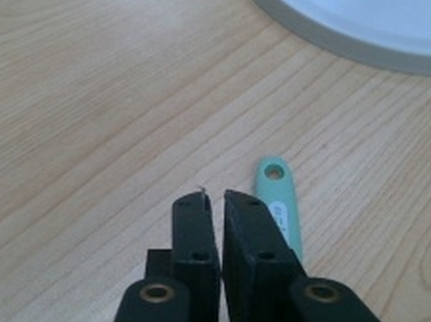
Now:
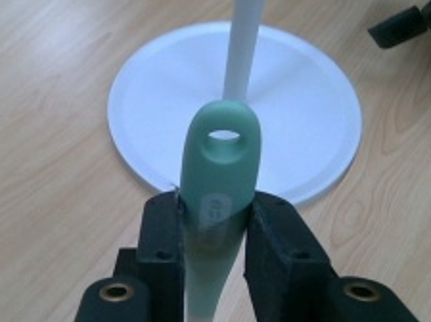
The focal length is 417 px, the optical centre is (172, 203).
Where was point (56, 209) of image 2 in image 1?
[136, 18]
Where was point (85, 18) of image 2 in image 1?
out of view
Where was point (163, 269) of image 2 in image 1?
on the gripper
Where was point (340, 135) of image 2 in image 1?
out of view
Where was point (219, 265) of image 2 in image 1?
moved
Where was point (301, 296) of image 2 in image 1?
on the gripper
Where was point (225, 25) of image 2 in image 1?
out of view
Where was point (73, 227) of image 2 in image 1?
[156, 42]
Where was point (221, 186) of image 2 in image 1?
moved
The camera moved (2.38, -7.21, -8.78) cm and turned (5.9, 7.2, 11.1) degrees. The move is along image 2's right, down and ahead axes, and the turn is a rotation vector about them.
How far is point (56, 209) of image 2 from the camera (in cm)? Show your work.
In image 1: (136, 18)
Lens distortion: small
With the camera's turn undone = (136, 18) rotated by (-5.9, -7.2, -11.1) degrees = (54, 79)
Shift in y = 79 - 209 = -130 px
Pixels from centre = 79 - 203 = -124 px
Depth = (focal length * move down - pixels from centre * move ahead) / shift = (417 * (-7.21) - (-124) * (-8.78)) / (-130) = (-3006.57 - 1088.72) / (-130) = -4095.29 / (-130) = 31.5 cm
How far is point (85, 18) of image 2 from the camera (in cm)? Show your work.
In image 1: out of view, so can't triangulate
Estimated depth ≈ 42.3 cm
